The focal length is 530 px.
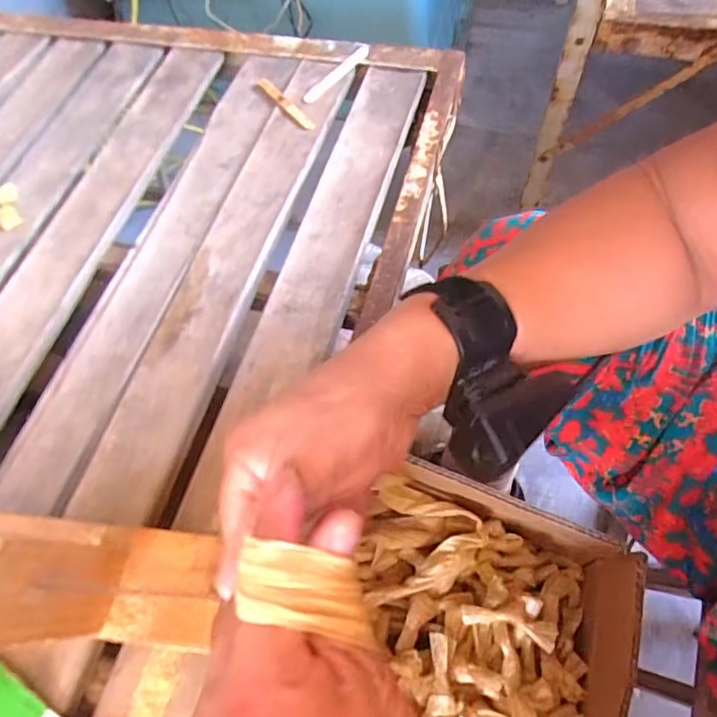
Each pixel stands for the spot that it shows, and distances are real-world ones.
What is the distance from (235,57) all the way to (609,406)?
1.731 ft

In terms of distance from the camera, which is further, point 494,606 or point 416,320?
point 494,606

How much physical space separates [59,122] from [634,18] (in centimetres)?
64.5

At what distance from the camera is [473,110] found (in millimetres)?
1078

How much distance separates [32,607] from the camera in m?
0.232

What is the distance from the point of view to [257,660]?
0.508 ft

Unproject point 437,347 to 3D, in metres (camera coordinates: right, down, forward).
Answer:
(0.037, -0.005, 0.244)

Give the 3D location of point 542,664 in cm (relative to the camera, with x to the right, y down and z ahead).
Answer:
(15.2, 25.3, 43.6)

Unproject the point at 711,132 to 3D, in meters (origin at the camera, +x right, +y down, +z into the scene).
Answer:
(0.187, -0.120, 0.279)

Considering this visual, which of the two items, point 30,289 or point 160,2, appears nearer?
point 30,289

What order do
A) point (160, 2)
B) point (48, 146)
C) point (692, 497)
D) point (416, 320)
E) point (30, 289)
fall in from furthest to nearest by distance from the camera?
point (160, 2) → point (48, 146) → point (30, 289) → point (692, 497) → point (416, 320)

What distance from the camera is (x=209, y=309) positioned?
0.409m

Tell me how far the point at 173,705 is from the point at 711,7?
839 millimetres

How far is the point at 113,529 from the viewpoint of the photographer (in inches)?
12.27

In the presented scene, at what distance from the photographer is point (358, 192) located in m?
0.459

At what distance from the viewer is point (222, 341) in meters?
0.393

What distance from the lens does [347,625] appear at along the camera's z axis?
6.73 inches

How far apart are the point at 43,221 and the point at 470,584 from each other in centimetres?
51.3

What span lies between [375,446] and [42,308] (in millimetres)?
340

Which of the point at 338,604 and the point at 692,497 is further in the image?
the point at 692,497

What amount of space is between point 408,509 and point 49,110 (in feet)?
1.794

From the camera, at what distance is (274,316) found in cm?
40.6

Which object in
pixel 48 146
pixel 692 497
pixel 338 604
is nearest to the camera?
pixel 338 604
